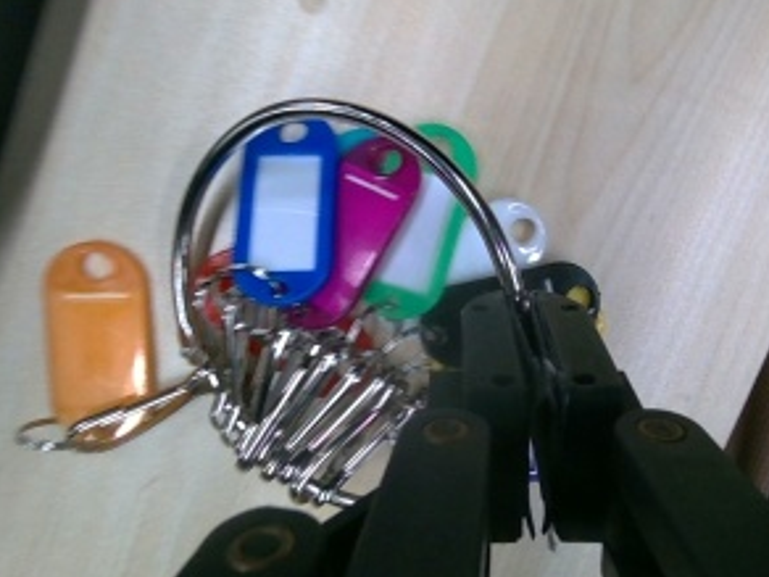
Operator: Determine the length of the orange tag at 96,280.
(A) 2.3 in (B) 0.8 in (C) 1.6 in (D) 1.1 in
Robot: C
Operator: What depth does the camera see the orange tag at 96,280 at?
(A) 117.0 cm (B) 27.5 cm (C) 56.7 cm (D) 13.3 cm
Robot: D
